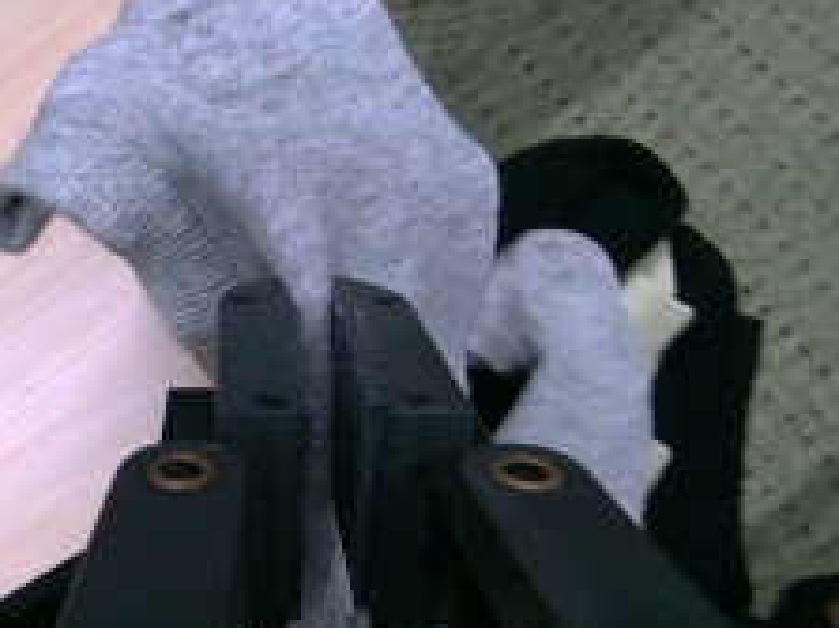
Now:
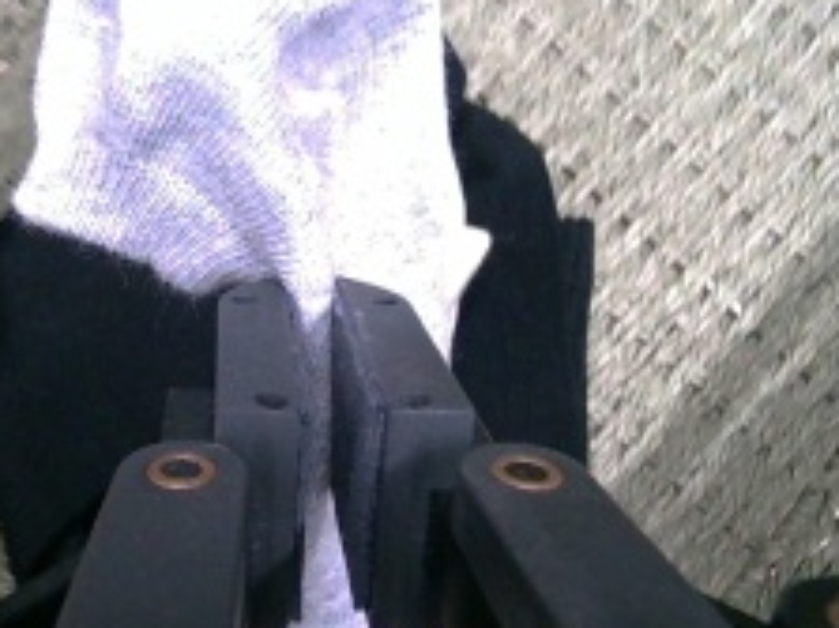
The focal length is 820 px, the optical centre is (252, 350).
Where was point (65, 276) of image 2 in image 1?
hidden
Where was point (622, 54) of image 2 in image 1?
[796, 216]
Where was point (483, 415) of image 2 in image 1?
[668, 437]
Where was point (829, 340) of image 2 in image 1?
out of view
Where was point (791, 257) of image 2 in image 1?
out of view
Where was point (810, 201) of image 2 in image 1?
out of view
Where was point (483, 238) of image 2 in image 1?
[687, 309]
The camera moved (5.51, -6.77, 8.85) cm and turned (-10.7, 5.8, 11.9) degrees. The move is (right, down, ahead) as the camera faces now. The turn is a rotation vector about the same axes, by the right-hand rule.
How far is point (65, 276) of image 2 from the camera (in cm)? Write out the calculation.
In image 1: hidden, so can't triangulate
Estimated depth ≈ 21.6 cm
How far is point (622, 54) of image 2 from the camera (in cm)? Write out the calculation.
In image 1: (796, 216)
Lens distortion: small
With the camera's turn undone = (796, 216) rotated by (10.7, -5.8, -11.9) degrees = (658, -38)
Disparity in y = -38 - 54 = -92 px
Pixels from centre = -38 - 350 = -388 px
Depth = (focal length × move down - pixels from centre × move ahead) / disparity = (820 × (-6.77) - (-388) × 8.85) / (-92) = (-5551.4 - (-3433.8)) / (-92) = -2117.6 / (-92) = 23.0 cm
